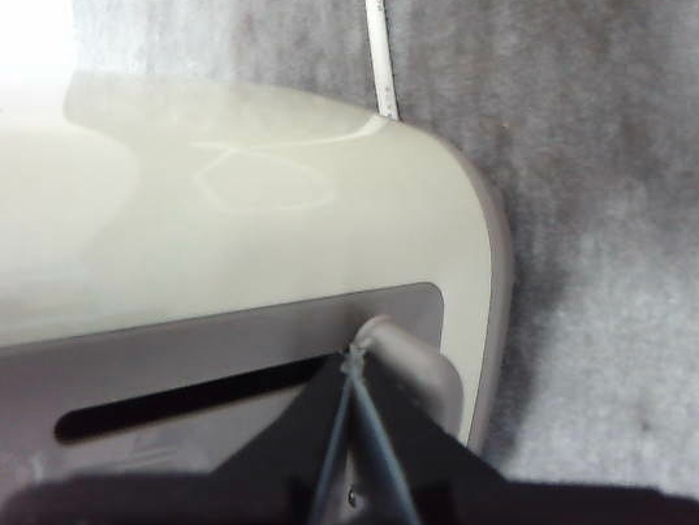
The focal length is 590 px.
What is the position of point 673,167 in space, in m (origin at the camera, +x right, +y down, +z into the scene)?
(0.078, -0.023, 0.140)

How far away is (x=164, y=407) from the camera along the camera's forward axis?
0.122 metres

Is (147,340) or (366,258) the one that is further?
(366,258)

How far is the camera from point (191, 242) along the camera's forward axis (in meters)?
0.118

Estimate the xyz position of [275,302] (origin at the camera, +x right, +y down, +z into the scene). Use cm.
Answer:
(-1.6, 0.9, 12.4)

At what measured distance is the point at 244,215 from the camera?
126 mm

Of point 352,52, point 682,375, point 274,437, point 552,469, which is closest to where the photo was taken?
point 274,437

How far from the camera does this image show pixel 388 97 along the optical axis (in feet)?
0.721

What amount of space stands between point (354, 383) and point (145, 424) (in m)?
0.042

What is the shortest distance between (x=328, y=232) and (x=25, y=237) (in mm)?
60

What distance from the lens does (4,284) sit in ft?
0.329

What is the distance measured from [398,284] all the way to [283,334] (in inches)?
1.30

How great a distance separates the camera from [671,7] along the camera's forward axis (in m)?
0.136

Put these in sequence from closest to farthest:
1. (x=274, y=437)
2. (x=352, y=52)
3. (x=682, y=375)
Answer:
(x=274, y=437)
(x=682, y=375)
(x=352, y=52)

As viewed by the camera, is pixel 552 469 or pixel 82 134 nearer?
pixel 82 134

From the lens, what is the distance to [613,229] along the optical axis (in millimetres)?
155

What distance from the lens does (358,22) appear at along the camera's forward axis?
23.0 cm

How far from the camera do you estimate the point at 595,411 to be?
0.166m

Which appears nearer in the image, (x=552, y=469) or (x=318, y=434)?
(x=318, y=434)

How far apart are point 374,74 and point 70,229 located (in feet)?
0.486

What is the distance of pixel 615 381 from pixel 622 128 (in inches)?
2.67

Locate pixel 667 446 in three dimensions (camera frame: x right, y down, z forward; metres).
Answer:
(0.081, 0.047, 0.150)

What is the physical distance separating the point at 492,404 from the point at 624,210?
0.254 feet
